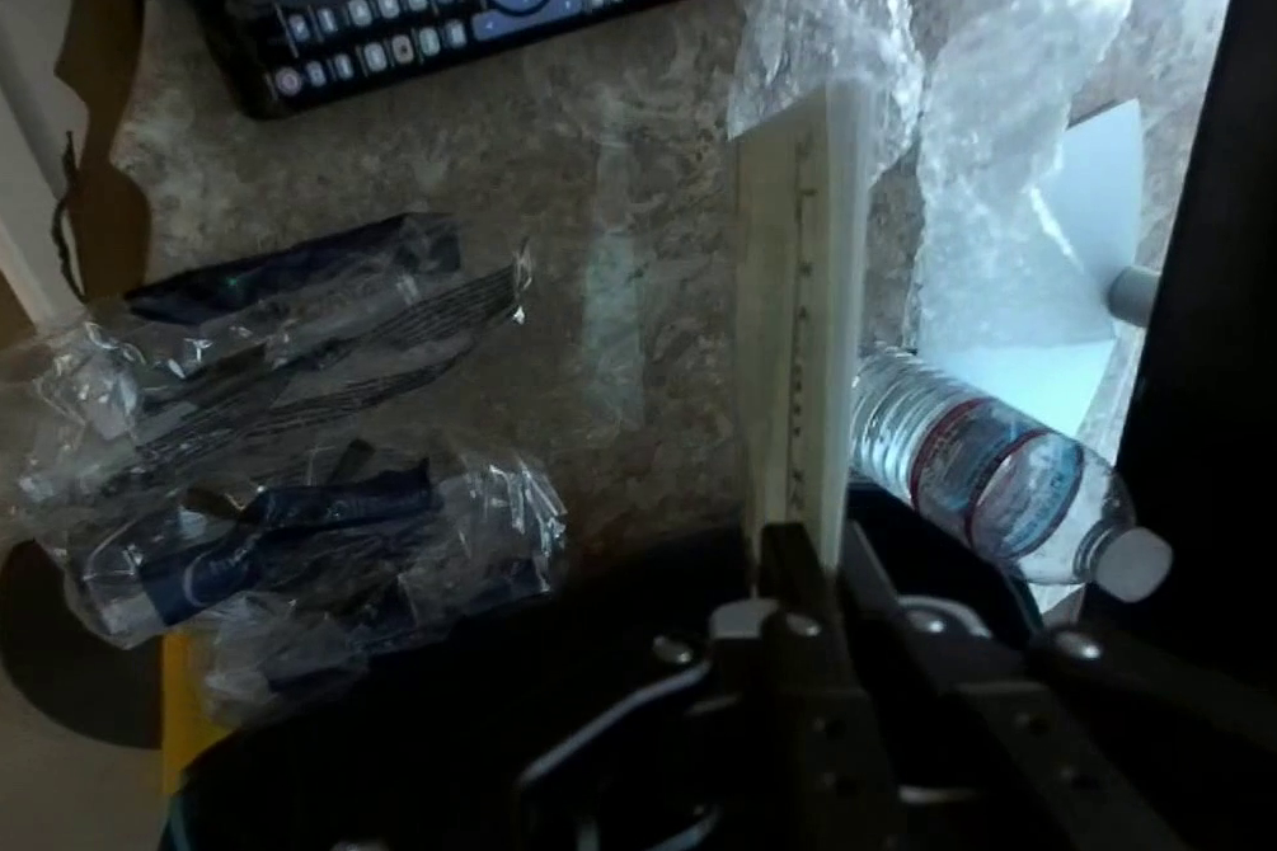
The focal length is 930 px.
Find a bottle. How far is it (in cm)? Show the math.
Position in the image: (995, 478)
Opposite edges: (971, 549), (1037, 422)
Apparent size = √((1037 - 971)² + (549 - 422)²) = 143 px
True size ≈ 6.4 cm
Distance from the camera = focal length × true size / apparent size = 930 × 6.4 / 143 = 41.6 cm
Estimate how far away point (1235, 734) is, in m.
0.103
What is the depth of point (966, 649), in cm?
12.2
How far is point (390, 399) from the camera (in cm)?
35.6
